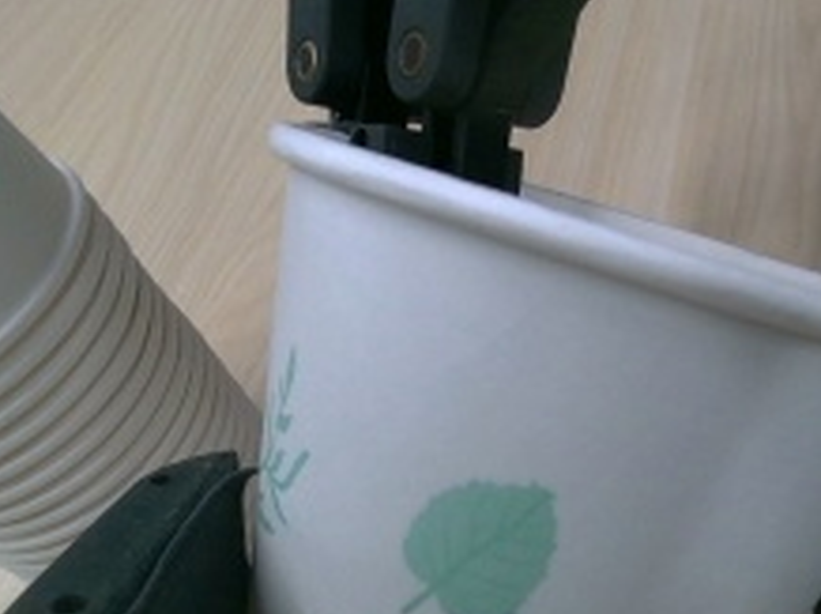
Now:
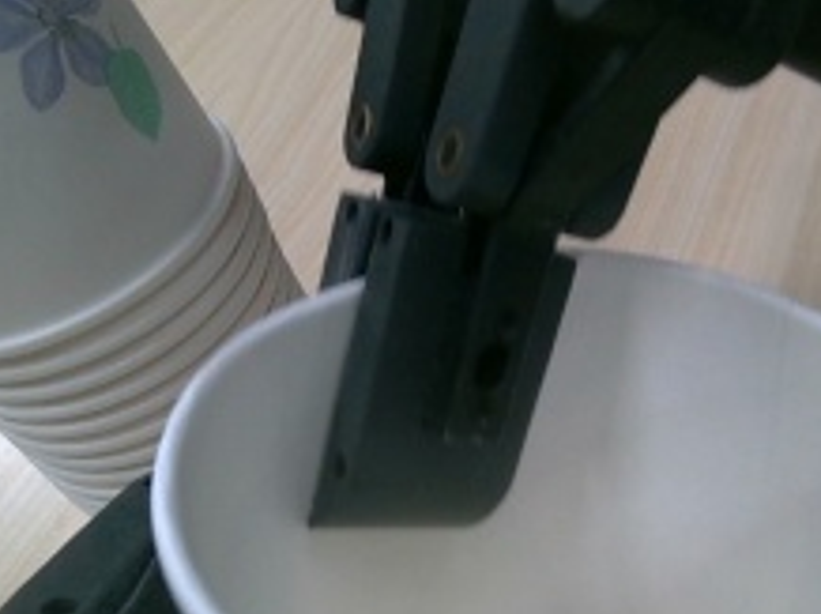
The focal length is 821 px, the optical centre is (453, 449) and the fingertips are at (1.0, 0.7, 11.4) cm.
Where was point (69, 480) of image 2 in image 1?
out of view
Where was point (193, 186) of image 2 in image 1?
[41, 232]
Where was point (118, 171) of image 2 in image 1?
out of view
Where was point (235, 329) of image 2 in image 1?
[109, 369]
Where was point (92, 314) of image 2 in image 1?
out of view
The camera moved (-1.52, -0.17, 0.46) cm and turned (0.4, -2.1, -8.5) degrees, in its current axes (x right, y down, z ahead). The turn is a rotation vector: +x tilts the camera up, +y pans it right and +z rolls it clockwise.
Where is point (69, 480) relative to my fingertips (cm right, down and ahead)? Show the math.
Match in image 1: out of view, so can't triangulate
Depth by eye: about 17.2 cm
Right of the camera = (x - centre x) * depth / focal length = (69 - 453) * 17.2 / 821 = -8.0 cm
Down from the camera = (y - centre y) * depth / focal length = (480 - 449) * 17.2 / 821 = 0.6 cm
Offset = (right, down, depth) - fingertips = (-8.0, 0.6, 17.2) - (1.0, 0.7, 11.4) = (-9.0, -0.1, 5.8) cm
Is that point where the fingertips would close? no
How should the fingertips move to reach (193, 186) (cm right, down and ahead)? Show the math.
Match in image 1: (41, 232)
Lens distortion: small
With the camera's turn undone = (41, 232) rotated by (-0.4, 2.1, 8.5) degrees = (114, 186)
Shift in x = 114 - 193 = -79 px
Pixels from centre = 114 - 453 = -339 px
Depth = (focal length * move right - pixels from centre * move ahead) / shift = (821 * (-1.52) - (-339) * 0.46) / (-79) = (-1247.92 - (-155.94)) / (-79) = -1091.98 / (-79) = 13.8 cm
Right of the camera = (x - centre x) * depth / focal length = (193 - 453) * 13.8 / 821 = -4.4 cm
Down from the camera = (y - centre y) * depth / focal length = (186 - 449) * 13.8 / 821 = -4.4 cm
Offset = (right, down, depth) - fingertips = (-4.4, -4.4, 13.8) - (1.0, 0.7, 11.4) = (-5.4, -5.1, 2.4) cm
Is that point where the fingertips would close? no
